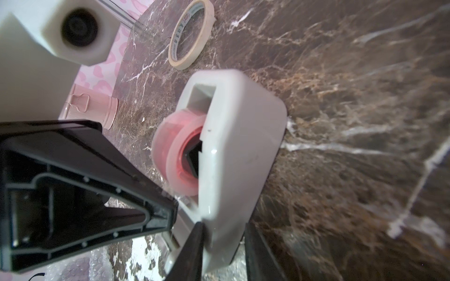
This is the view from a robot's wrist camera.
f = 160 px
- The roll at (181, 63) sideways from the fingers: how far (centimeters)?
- That's 5.6 centimeters left.
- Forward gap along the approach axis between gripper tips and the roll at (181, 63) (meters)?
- About 0.164 meters along the axis.
